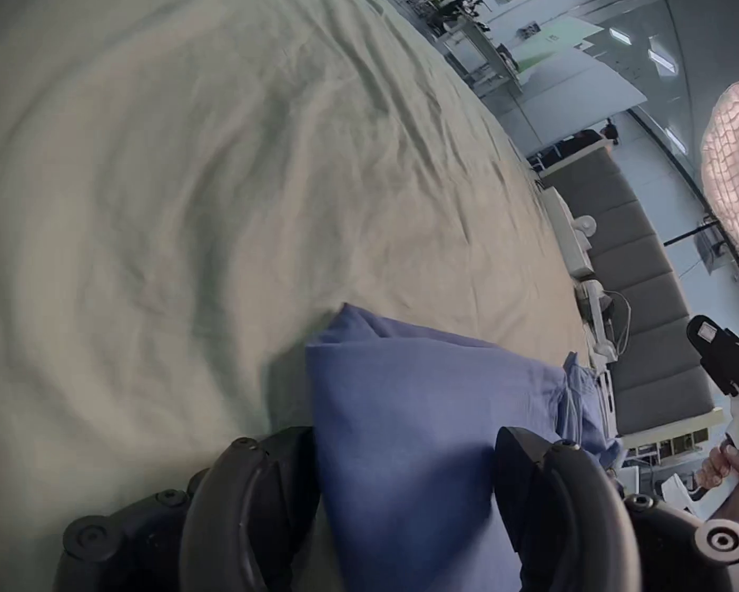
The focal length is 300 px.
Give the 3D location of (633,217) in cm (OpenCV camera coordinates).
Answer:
(93.4, -29.5, 76.2)

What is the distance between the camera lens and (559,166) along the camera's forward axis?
1.072 m

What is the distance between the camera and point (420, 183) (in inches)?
9.29

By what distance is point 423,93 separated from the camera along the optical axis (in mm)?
356

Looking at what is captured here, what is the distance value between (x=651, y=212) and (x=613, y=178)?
5.946 meters

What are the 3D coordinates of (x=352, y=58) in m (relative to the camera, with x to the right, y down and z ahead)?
(-0.026, -0.236, 0.239)

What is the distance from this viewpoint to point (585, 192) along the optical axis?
0.940 metres

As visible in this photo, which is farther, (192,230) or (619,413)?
(619,413)

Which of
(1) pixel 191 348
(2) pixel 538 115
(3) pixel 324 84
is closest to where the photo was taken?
(1) pixel 191 348

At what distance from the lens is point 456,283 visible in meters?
0.220

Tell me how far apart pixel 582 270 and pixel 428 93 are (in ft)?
2.318

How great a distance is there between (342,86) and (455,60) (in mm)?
5956

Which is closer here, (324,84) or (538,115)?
(324,84)

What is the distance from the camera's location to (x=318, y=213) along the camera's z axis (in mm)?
145

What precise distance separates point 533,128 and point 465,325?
3.321 metres

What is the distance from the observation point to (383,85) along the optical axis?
26.5 cm

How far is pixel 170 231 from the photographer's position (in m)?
0.092

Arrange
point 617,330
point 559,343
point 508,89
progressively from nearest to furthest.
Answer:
point 559,343, point 617,330, point 508,89

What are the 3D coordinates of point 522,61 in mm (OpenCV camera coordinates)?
(1808, -3024, 2675)

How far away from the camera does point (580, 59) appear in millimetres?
2253

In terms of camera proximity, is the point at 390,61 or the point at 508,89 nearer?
the point at 390,61

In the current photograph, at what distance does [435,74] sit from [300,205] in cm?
56.5
